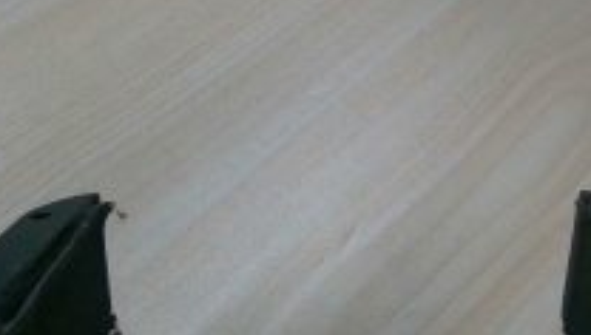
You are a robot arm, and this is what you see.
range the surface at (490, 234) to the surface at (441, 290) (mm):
20
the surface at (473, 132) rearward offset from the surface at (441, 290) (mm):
25
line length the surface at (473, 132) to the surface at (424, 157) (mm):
17
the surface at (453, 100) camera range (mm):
169
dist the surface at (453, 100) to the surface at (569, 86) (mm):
36
